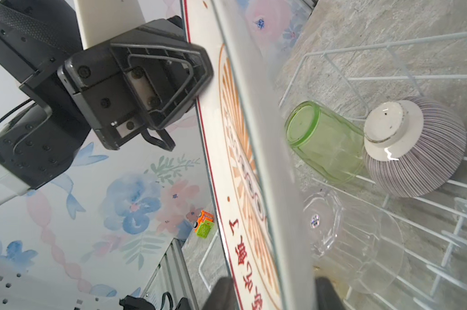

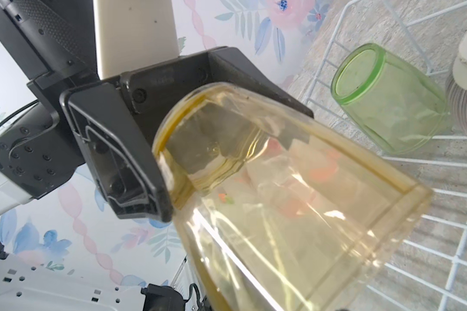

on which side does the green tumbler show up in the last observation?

right

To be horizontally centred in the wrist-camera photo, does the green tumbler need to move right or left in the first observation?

left

